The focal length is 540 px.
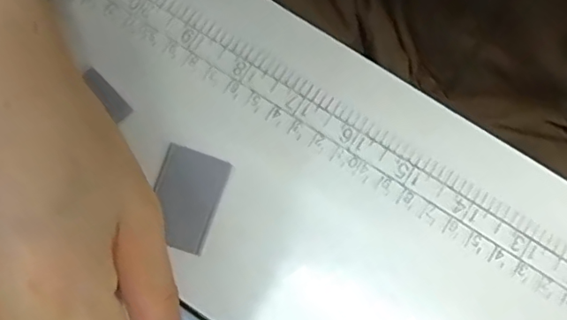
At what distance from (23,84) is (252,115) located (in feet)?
0.278

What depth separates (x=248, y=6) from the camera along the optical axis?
0.223m

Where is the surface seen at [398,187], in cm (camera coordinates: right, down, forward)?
(4.6, 1.1, 21.3)

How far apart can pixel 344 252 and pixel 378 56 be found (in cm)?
29.3

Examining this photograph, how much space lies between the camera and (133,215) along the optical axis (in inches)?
6.94

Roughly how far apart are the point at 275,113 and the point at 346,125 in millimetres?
29

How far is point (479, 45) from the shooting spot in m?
0.424

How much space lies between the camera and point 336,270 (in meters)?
0.208

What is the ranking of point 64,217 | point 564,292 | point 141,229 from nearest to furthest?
point 64,217, point 141,229, point 564,292

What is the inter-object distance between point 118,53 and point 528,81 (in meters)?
0.340

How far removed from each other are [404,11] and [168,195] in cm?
31.1

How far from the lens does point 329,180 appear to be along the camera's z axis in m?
0.213

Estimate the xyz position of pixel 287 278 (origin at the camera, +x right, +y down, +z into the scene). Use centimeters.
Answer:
(0.2, 4.5, 20.6)

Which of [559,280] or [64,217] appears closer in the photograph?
[64,217]

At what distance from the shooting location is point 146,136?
0.704 feet

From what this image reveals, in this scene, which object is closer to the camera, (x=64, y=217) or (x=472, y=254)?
(x=64, y=217)

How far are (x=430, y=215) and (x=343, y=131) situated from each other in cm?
4.8

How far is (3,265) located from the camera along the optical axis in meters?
0.144

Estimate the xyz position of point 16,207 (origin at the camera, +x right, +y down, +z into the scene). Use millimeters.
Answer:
(-75, 13, 152)

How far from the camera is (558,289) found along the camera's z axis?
20.6cm

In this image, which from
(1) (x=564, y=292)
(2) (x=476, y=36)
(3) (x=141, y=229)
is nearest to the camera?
(3) (x=141, y=229)

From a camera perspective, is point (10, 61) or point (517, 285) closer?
point (10, 61)

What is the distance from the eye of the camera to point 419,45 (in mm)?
464
